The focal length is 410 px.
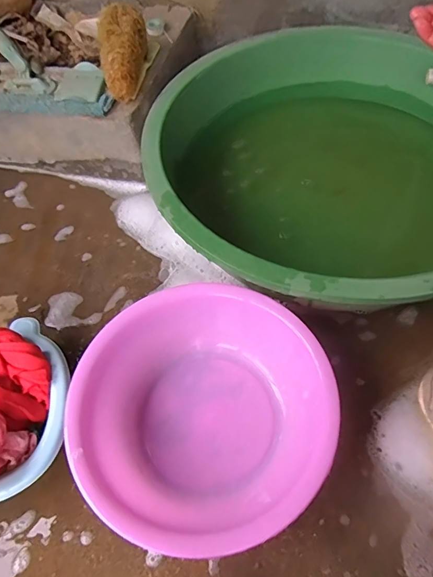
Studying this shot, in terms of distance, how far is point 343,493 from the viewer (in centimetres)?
61.7

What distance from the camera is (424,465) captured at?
2.023ft

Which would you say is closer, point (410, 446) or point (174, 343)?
point (410, 446)

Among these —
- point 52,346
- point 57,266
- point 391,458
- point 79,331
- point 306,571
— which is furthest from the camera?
point 57,266

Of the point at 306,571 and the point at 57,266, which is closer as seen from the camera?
the point at 306,571

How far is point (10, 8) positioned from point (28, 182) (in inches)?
19.09

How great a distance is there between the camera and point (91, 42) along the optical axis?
41.16 inches

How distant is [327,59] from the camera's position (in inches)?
38.83

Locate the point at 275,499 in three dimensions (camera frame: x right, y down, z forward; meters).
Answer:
(0.078, 0.277, 0.531)

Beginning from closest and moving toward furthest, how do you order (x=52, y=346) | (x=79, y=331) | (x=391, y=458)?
(x=391, y=458), (x=52, y=346), (x=79, y=331)

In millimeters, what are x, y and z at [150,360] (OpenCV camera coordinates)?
(-116, 128, 724)

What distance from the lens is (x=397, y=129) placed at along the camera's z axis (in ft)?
3.209

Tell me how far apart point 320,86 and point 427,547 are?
98.0 centimetres

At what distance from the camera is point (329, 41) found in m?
0.962

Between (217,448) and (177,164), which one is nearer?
(217,448)

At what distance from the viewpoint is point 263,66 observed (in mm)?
996

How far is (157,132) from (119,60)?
161 millimetres

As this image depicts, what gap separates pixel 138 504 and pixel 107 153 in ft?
2.372

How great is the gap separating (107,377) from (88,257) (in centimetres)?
33.4

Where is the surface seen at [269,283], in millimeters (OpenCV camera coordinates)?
(79, -8, 616)

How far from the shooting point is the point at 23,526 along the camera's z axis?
0.624m

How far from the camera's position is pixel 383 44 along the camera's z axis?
3.052 feet

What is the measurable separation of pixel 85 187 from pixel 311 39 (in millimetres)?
637
